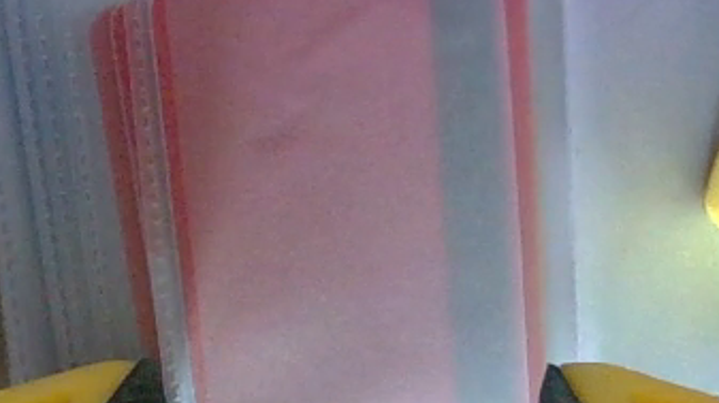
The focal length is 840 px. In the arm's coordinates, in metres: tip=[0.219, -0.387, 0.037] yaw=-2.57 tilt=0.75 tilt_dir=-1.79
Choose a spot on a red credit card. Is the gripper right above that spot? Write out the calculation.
Red credit card: at (299, 218)
Going straight down, the gripper lands at: (302, 326)
Error right in the picture ≈ -0.001 m
Error up in the picture ≈ 0.014 m
Picture right, in the arm's axes = (cos(yaw), sin(yaw)) = (cos(-2.57), sin(-2.57)) = (-0.841, -0.541)
Picture up, in the arm's axes = (-sin(yaw), cos(yaw)) = (0.541, -0.841)
Move = error right × picture right + error up × picture up = -0.001 × (-0.841, -0.541) + 0.014 × (0.541, -0.841) = (0.008, -0.011) m
New position = tip + move = (0.219, -0.387) + (0.008, -0.011) = (0.227, -0.398) m
Distance to move = √(0.008² + (-0.011)²) = 0.014 m
Lined up (within 0.02 m)? 0.014 < 0.02, so yes
